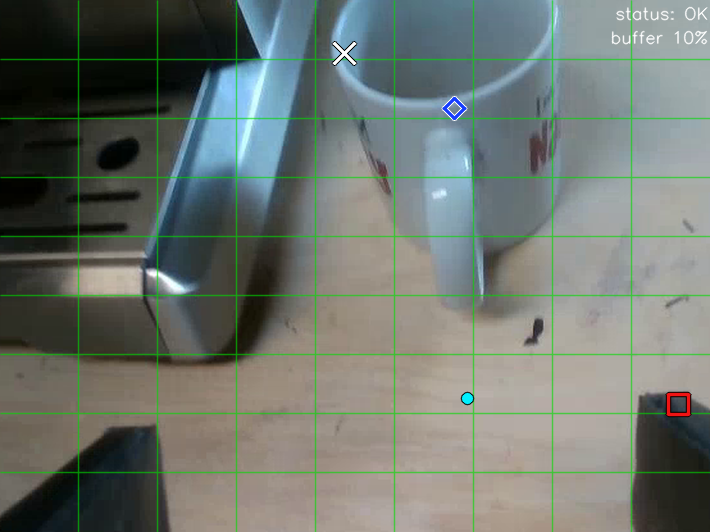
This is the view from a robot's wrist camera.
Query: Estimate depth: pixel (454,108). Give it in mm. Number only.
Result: 263
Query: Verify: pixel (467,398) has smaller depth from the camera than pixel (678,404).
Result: No
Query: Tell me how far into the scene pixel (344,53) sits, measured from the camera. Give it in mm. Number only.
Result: 291
